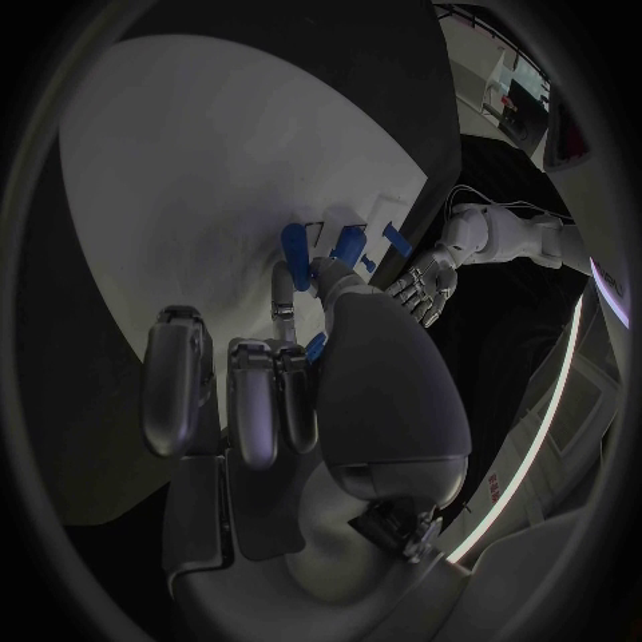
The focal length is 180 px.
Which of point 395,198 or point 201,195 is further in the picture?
point 395,198

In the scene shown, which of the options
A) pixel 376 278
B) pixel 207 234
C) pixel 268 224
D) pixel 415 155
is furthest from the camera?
pixel 376 278

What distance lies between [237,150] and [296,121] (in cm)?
3.4

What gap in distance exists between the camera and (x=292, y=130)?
2.89 inches

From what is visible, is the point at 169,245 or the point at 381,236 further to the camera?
the point at 381,236

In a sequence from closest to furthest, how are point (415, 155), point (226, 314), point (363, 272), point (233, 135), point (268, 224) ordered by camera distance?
point (233, 135) < point (268, 224) < point (226, 314) < point (415, 155) < point (363, 272)

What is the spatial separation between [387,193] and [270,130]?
0.542 ft

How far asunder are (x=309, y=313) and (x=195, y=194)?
19.7cm

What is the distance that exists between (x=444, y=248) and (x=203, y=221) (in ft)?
1.483

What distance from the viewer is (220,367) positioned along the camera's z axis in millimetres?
159

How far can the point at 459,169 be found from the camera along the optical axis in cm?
39.3

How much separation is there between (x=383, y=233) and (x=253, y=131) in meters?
0.214

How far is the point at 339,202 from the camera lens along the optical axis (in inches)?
5.48

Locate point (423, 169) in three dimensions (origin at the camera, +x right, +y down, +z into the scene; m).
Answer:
(0.165, -0.188, 0.211)

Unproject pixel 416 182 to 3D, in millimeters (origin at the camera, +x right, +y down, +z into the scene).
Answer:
(157, -174, 224)

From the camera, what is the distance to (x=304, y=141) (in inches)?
3.23

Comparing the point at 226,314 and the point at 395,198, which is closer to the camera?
the point at 226,314

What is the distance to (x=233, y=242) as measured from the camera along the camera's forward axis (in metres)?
0.095

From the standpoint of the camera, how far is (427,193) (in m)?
0.302

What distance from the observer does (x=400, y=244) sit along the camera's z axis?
0.223 m

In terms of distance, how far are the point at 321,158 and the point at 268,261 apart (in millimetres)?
69

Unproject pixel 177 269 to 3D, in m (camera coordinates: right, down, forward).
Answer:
(-0.074, -0.022, 0.076)

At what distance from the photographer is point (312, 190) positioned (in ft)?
0.366
